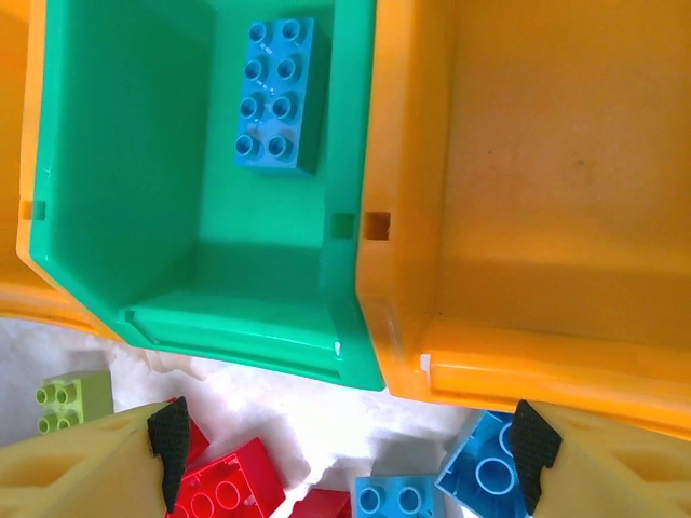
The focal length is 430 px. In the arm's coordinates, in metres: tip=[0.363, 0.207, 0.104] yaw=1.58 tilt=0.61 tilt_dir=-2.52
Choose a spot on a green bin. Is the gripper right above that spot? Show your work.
Green bin: pixel (140, 216)
Going straight down, the gripper lands at: (399, 379)
Gap right in the picture ~ -0.114 m
Gap up in the picture ~ 0.060 m
Picture right, in the arm's axes = (cos(yaw), sin(yaw)) = (cos(1.58), sin(1.58)) = (-0.009, 1.000)
Picture up, in the arm's axes = (-sin(yaw), cos(yaw)) = (-1.000, -0.009)
Move = gap right * picture right + gap up * picture up = -0.114 * (-0.009, 1.000) + 0.060 * (-1.000, -0.009) = (-0.059, -0.115) m
Goal = tip + move = (0.363, 0.207) + (-0.059, -0.115) = (0.304, 0.092) m
Length of the move = sqrt((-0.059)**2 + (-0.115)**2) = 0.129 m
Lined up (within 0.02 m)? 0.129 >= 0.02, so no
